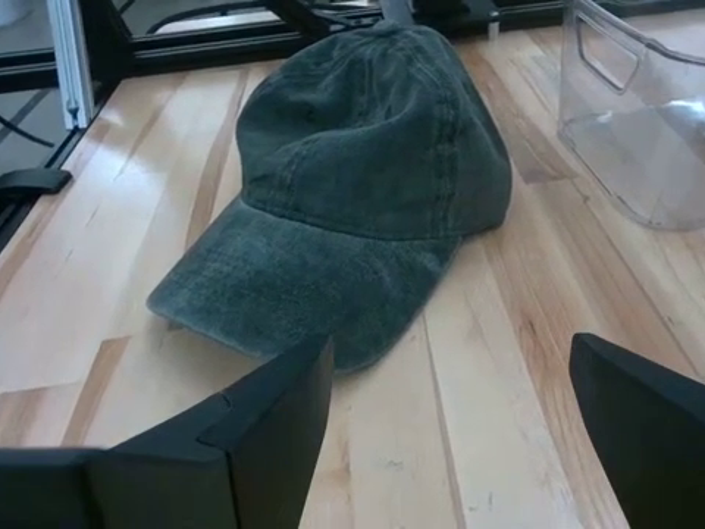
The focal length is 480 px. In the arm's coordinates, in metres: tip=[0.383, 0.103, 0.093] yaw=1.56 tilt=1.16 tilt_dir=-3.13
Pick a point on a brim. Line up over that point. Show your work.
Brim: pixel (276, 281)
Where the gripper would land: (448, 516)
Offset right in the picture ≈ -0.077 m
Offset up in the picture ≈ 0.094 m
Picture right, in the arm's axes = (cos(yaw), sin(yaw)) = (cos(1.56), sin(1.56)) = (0.011, 1.000)
Picture up, in the arm's axes = (-sin(yaw), cos(yaw)) = (-1.000, 0.011)
Move = offset right * picture right + offset up * picture up = -0.077 * (0.011, 1.000) + 0.094 * (-1.000, 0.011) = (-0.095, -0.076) m
Target = tip + move = (0.383, 0.103) + (-0.095, -0.076) = (0.288, 0.027) m
Length of the move = sqrt((-0.095)^2 + (-0.076)^2) = 0.122 m
Already lined up (within 0.02 m)? 0.122 >= 0.02, so no
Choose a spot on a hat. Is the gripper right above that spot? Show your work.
Hat: pixel (370, 144)
Where the gripper would land: (448, 516)
Offset right in the picture ≈ -0.032 m
Offset up in the picture ≈ 0.158 m
Picture right, in the arm's axes = (cos(yaw), sin(yaw)) = (cos(1.56), sin(1.56)) = (0.011, 1.000)
Picture up, in the arm's axes = (-sin(yaw), cos(yaw)) = (-1.000, 0.011)
Move = offset right * picture right + offset up * picture up = -0.032 * (0.011, 1.000) + 0.158 * (-1.000, 0.011) = (-0.158, -0.030) m
Target = tip + move = (0.383, 0.103) + (-0.158, -0.030) = (0.225, 0.073) m
Length of the move = sqrt((-0.158)^2 + (-0.030)^2) = 0.161 m
Lined up (within 0.02 m)? 0.161 >= 0.02, so no
